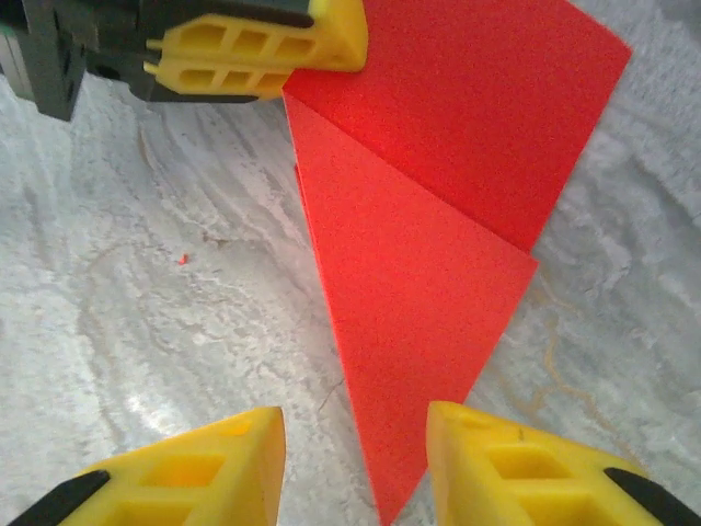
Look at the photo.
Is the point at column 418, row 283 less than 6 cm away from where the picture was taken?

No.

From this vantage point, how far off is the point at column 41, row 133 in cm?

20.4 cm.

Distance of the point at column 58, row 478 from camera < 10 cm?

No.

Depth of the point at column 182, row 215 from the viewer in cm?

17.9 cm.

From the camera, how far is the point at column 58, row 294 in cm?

17.7 cm.

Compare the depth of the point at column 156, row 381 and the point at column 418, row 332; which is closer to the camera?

The point at column 418, row 332.

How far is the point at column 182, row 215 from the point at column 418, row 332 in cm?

11.1 cm.

